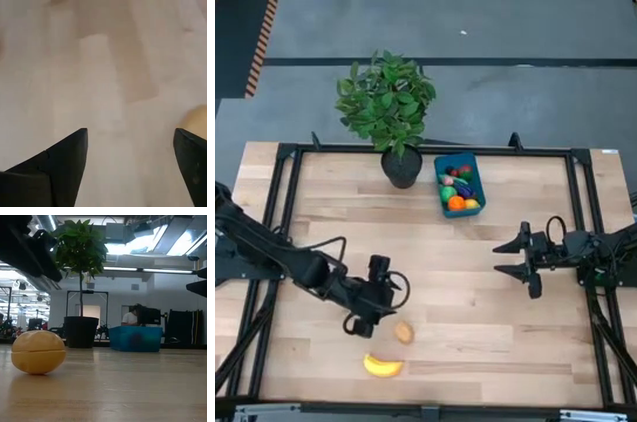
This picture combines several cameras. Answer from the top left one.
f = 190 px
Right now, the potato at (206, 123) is 9.4 cm from the gripper tips.
